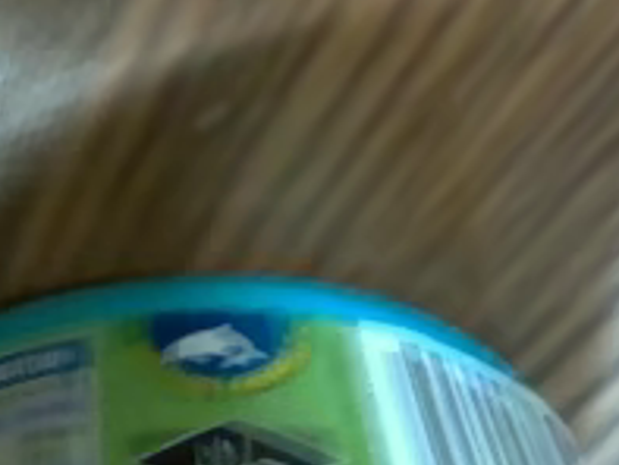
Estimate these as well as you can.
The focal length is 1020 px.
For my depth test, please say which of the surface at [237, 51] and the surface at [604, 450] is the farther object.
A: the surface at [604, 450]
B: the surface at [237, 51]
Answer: A
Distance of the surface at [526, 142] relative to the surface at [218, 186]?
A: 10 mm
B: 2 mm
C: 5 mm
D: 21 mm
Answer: D
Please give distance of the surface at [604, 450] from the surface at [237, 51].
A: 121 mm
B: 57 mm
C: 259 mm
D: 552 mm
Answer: B
